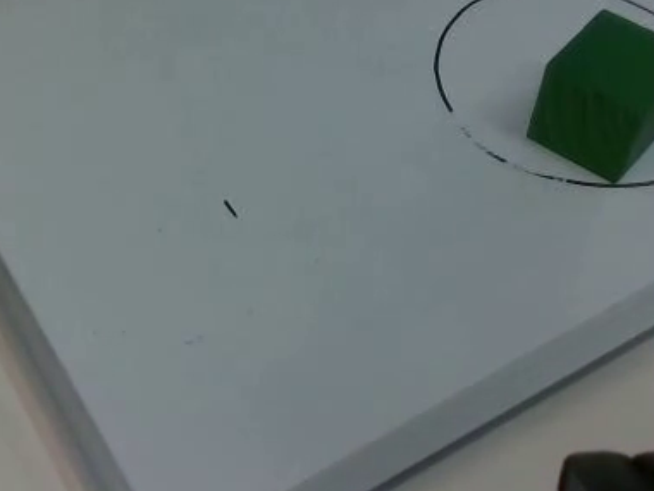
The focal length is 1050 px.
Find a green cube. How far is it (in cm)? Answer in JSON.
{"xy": [606, 93], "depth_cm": 47.1}
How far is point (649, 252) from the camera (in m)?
0.474
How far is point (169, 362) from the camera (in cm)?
45.2
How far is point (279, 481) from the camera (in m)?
0.414
